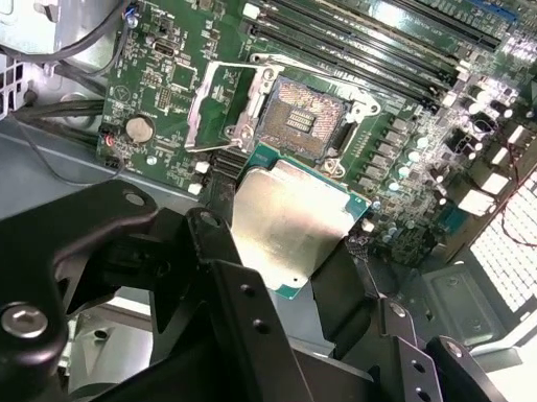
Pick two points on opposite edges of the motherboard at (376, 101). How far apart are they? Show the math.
True span ≈ 29.2 cm
Endpoints: (137, 22), (521, 150)
Span in pixels = √((521 - 137)² + (150 - 22)²) = 405 px
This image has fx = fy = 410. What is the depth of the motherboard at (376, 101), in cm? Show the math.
Depth = focal length · true span / span in pixels = 410 · 29.2 / 405 = 29.6 cm
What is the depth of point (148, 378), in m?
0.070
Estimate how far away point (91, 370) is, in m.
0.412
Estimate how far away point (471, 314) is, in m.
0.289
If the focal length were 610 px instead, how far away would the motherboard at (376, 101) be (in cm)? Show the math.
Depth = focal length · true span / span in pixels = 610 · 29.2 / 405 = 44.0 cm
